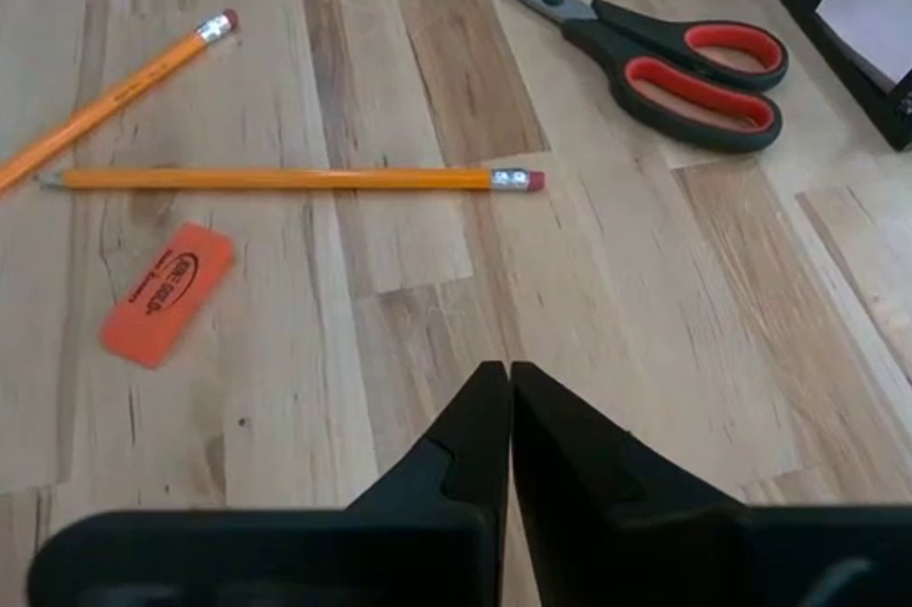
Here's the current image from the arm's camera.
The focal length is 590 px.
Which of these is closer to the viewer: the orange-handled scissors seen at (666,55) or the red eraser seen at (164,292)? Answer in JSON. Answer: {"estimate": "red eraser"}
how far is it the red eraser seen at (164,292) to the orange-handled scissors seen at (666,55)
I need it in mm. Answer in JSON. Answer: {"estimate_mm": 221}
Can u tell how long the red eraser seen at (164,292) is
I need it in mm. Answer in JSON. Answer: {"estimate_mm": 50}
